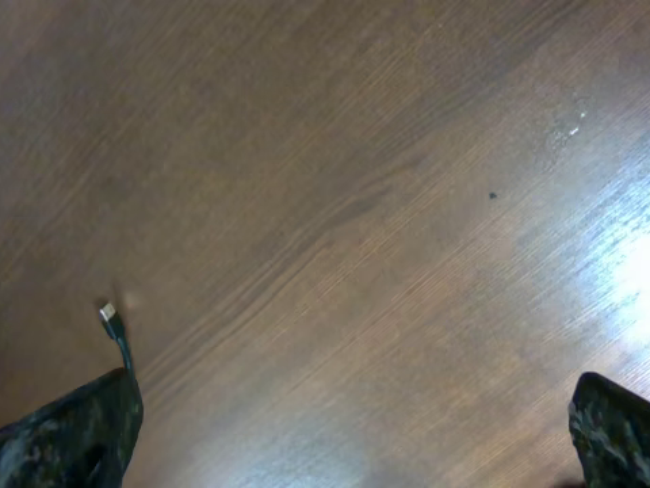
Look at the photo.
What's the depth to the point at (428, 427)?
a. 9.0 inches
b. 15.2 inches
b

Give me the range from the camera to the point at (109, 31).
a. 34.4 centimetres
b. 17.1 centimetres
a

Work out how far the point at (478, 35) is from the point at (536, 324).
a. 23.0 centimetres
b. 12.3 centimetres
a

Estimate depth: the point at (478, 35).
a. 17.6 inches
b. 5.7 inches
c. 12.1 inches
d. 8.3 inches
c

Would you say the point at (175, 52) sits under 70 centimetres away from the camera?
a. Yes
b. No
a

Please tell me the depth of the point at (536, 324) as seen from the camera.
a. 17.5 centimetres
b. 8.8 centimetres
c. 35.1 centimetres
c

